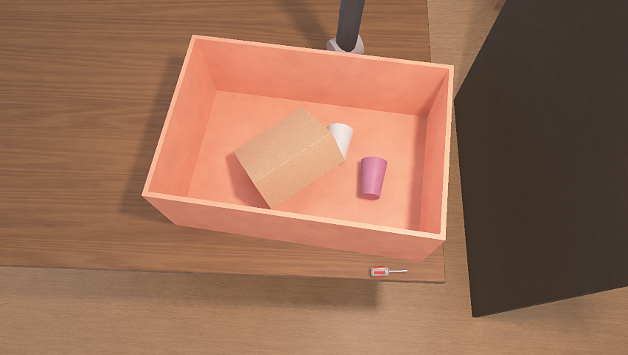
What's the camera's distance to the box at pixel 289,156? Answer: approx. 95.8cm
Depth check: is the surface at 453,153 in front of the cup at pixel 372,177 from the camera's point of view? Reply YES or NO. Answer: NO
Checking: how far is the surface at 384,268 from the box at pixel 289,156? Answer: approx. 33.9cm
